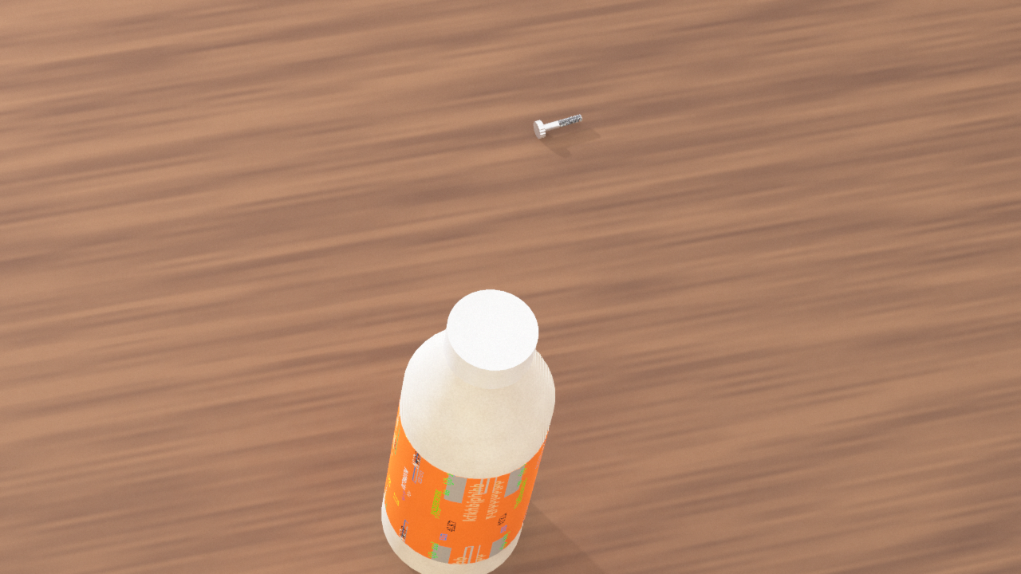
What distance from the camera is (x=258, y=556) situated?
3.517 feet

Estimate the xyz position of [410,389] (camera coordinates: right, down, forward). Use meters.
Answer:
(-0.034, 0.034, 0.995)

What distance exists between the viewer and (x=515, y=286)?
1.140 metres

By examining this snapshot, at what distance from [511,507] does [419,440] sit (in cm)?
5.5

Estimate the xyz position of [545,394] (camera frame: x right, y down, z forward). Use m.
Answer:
(0.012, 0.036, 0.995)

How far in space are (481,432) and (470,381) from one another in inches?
0.93

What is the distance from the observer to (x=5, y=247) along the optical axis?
1123 mm

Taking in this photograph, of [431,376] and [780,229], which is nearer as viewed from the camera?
[431,376]

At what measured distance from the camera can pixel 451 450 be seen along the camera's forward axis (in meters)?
0.989

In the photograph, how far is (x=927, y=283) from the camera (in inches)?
45.71

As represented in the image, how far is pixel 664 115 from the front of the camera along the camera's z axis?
1.186 m

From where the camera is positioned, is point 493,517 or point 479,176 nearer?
point 493,517

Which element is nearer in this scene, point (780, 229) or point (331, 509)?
point (331, 509)

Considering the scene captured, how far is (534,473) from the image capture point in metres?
1.029

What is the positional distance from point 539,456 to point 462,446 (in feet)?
0.139

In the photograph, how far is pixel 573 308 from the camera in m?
1.138

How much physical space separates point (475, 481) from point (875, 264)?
0.234 meters
